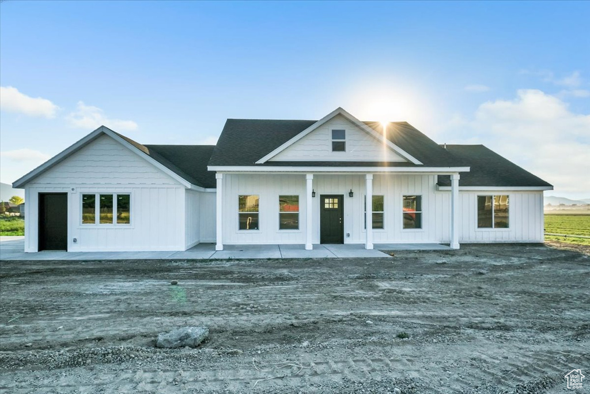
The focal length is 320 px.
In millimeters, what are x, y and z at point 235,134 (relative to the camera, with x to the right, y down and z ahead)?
(-3056, -3250, 16750)

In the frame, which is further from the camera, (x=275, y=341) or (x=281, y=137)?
(x=281, y=137)

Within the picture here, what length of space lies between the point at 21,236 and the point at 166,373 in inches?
857

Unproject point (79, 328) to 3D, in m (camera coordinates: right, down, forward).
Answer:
(-3.39, 2.07, 5.10)

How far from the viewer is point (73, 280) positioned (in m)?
8.41

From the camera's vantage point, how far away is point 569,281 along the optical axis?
827 centimetres

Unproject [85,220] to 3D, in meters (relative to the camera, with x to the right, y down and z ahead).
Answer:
(-8.46, 0.95, 13.08)

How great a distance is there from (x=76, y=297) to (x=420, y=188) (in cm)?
1415

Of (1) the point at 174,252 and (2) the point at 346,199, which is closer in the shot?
(1) the point at 174,252

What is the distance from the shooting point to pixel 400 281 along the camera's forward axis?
8.21 m

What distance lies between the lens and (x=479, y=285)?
7.81 m

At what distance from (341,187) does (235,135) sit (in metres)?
6.03

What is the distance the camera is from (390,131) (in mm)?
18344

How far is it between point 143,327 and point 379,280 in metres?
5.55

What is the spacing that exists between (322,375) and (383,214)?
41.3 ft

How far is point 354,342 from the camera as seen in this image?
4.52 m

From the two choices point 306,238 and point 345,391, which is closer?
point 345,391

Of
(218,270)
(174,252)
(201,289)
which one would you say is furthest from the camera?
(174,252)

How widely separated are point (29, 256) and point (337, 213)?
1249 cm

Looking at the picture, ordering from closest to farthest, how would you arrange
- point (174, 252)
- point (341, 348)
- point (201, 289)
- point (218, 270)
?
point (341, 348)
point (201, 289)
point (218, 270)
point (174, 252)

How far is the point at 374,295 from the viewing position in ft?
22.7

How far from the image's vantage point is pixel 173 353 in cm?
417

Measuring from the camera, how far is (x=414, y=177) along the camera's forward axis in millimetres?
15656
